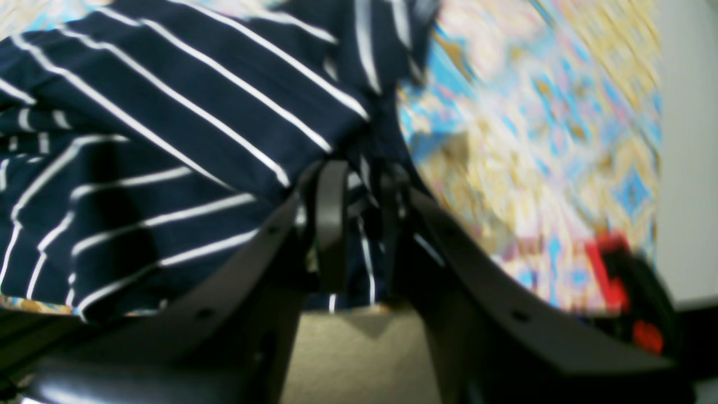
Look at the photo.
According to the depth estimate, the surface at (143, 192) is one hundred seventy-one millimetres from the camera.
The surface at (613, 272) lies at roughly two hundred thirty-three millimetres from the camera.
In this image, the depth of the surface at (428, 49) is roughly two hundred twenty-one millimetres.
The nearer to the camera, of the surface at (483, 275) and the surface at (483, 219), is the surface at (483, 275).
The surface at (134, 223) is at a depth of one hundred seventy-one millimetres.
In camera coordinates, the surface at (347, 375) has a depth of two hundred fifteen millimetres.
